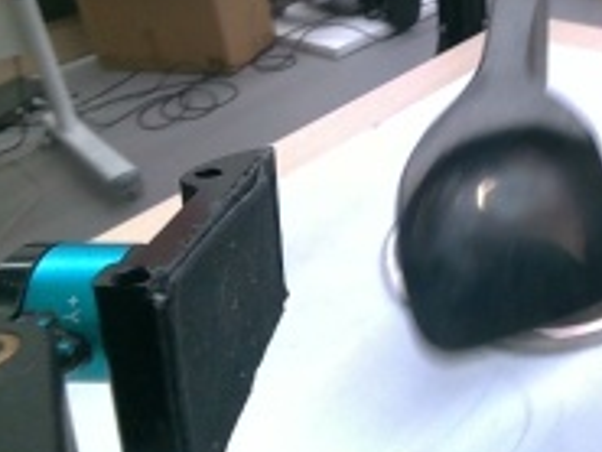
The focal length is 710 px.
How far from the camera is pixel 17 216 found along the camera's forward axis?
1.755m

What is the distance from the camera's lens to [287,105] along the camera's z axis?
2.037 metres

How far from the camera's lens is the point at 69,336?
8.3cm

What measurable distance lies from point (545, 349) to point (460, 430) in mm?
55

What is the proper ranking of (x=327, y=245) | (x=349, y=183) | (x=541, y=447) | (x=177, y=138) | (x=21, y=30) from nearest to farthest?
(x=541, y=447), (x=327, y=245), (x=349, y=183), (x=21, y=30), (x=177, y=138)

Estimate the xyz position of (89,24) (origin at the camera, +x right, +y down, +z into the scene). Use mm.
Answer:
(-665, -654, 2394)

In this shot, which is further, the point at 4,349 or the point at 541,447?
the point at 541,447

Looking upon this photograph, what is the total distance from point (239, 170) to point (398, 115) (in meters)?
0.420

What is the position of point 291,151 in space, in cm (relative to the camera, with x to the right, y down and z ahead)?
(-0.5, -5.5, 52.1)

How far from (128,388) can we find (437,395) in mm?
234

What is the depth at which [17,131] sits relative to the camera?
2.143m

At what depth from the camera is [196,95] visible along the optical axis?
2.182m

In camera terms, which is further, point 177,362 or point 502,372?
point 502,372

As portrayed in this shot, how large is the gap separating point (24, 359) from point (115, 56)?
8.229ft

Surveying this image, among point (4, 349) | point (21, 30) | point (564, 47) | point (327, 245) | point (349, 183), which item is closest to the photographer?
point (4, 349)

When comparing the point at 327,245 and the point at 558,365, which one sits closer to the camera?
the point at 558,365

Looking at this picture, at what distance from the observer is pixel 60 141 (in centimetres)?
195.9

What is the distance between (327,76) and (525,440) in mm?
1980

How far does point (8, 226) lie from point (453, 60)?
135.1 cm

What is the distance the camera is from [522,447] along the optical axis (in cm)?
26.3

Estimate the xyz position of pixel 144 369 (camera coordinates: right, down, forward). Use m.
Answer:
(-0.015, 0.014, 0.076)

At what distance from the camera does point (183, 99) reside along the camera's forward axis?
85.82 inches

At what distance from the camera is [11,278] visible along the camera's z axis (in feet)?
0.287
